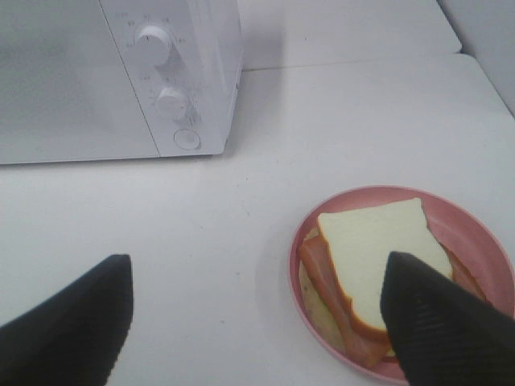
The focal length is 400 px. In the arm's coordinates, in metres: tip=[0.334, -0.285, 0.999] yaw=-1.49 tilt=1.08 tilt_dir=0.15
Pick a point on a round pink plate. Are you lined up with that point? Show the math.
Round pink plate: at (475, 233)
Spot straight below the gripper: below the picture
Error right in the picture ≈ 0.197 m
Error up in the picture ≈ 0.172 m
Picture right, in the arm's axes = (cos(yaw), sin(yaw)) = (cos(-1.49), sin(-1.49)) = (0.081, -0.997)
Picture up, in the arm's axes = (-sin(yaw), cos(yaw)) = (0.997, 0.081)
Move = error right × picture right + error up × picture up = 0.197 × (0.081, -0.997) + 0.172 × (0.997, 0.081) = (0.187, -0.182) m
Goal = tip + move = (0.334, -0.285) + (0.187, -0.182) = (0.521, -0.467) m
Distance to move = √(0.187² + (-0.182)²) = 0.261 m
Lined up (within 0.02 m)? 0.261 ≥ 0.02, so no
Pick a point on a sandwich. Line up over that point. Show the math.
Sandwich: at (378, 266)
Spot straight below the gripper: below the picture
Error right in the picture ≈ 0.090 m
Error up in the picture ≈ 0.129 m
Picture right, in the arm's axes = (cos(yaw), sin(yaw)) = (cos(-1.49), sin(-1.49)) = (0.081, -0.997)
Picture up, in the arm's axes = (-sin(yaw), cos(yaw)) = (0.997, 0.081)
Move = error right × picture right + error up × picture up = 0.090 × (0.081, -0.997) + 0.129 × (0.997, 0.081) = (0.136, -0.079) m
Goal = tip + move = (0.334, -0.285) + (0.136, -0.079) = (0.470, -0.364) m
Distance to move = √(0.136² + (-0.079)²) = 0.157 m
Lined up already (within 0.02 m)? 0.157 ≥ 0.02, so no
